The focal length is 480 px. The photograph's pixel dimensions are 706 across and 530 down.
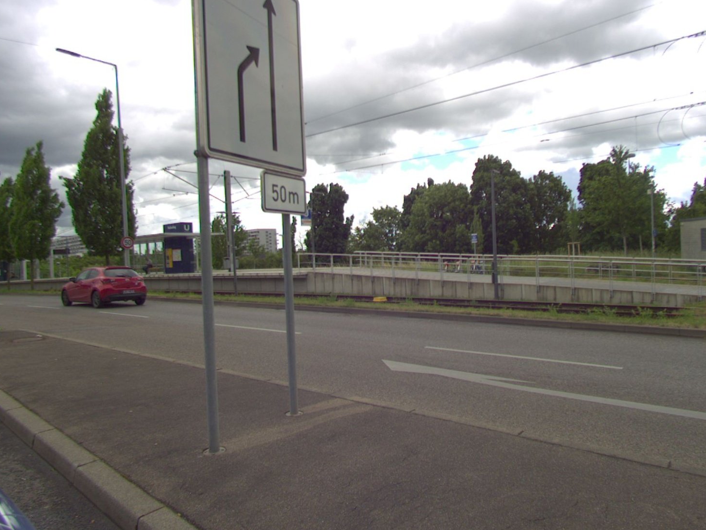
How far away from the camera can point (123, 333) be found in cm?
1100

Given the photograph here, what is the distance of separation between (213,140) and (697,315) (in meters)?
11.4

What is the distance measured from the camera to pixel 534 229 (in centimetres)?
4321

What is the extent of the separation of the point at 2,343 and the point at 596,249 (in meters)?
39.1

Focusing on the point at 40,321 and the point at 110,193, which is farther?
the point at 110,193

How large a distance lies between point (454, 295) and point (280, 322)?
9022 mm

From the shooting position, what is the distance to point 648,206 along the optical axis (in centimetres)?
2764

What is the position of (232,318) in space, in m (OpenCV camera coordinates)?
(-3.25, 1.40, 13.27)

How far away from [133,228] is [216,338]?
19.9 metres

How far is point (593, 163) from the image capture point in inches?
1671

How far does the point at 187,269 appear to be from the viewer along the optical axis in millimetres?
35080

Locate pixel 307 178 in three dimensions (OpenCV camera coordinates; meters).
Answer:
(-0.40, -0.75, 4.29)

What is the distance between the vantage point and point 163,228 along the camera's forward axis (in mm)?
36357

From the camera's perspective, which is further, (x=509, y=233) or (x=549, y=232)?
(x=549, y=232)

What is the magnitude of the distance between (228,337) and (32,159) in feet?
103

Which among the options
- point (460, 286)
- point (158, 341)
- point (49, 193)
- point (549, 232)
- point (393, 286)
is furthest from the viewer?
point (549, 232)

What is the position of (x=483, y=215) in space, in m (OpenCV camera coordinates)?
(12.23, -4.49, 44.28)

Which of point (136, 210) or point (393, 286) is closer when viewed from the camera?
point (393, 286)

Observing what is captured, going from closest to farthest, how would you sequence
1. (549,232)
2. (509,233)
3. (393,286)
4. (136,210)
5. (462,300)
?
(462,300) < (393,286) < (136,210) < (509,233) < (549,232)

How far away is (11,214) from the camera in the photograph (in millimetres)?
36263

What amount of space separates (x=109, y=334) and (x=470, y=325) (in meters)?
7.94

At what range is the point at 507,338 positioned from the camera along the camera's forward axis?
28.7ft

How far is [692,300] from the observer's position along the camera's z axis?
45.6 feet
